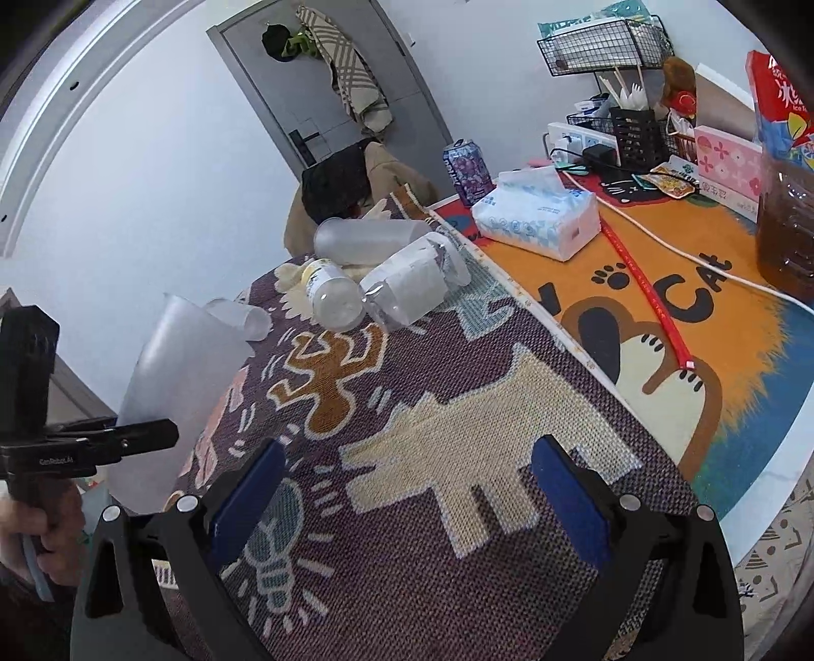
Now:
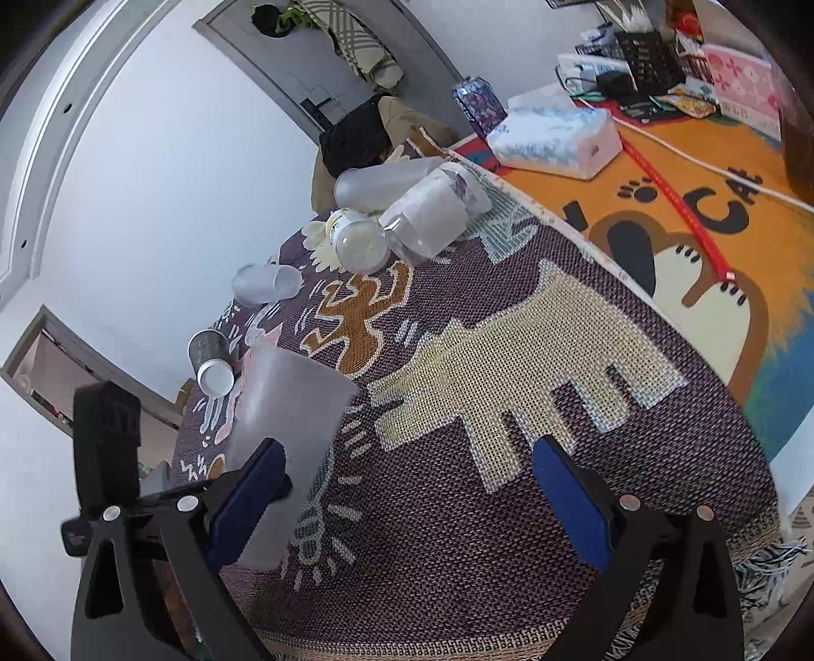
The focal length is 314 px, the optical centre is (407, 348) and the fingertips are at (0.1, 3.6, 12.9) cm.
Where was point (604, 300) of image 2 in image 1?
[572, 388]
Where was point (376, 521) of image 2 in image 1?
[349, 578]
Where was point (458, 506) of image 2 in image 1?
[429, 568]
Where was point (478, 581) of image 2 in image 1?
[450, 633]
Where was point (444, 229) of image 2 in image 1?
[424, 300]
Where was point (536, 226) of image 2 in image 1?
[513, 307]
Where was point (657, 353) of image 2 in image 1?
[617, 439]
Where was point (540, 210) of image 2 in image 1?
[516, 290]
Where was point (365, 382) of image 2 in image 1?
[336, 444]
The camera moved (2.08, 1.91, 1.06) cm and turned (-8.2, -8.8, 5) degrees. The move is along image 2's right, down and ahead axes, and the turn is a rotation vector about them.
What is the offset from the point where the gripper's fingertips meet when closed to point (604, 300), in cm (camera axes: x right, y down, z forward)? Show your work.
Match in image 1: (572, 388)
Lens distortion: too large to triangulate
Depth ≈ 16.2 cm
Right of the camera ≈ 12.0 cm
Down from the camera ≈ -2.9 cm
Offset = (right, down, depth) − fingertips = (12.0, -2.9, 16.2) − (0.1, 3.6, 12.9) = (11.9, -6.5, 3.3) cm
Would the fingertips close on that exact spot? no
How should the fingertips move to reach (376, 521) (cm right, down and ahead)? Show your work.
Match in image 1: (349, 578)
Lens distortion: too large to triangulate
Depth ≈ 18.1 cm
Right of the camera ≈ -2.0 cm
Down from the camera ≈ 11.2 cm
Offset = (right, down, depth) − fingertips = (-2.0, 11.2, 18.1) − (0.1, 3.6, 12.9) = (-2.1, 7.6, 5.2) cm
Would the fingertips close on that exact spot? no
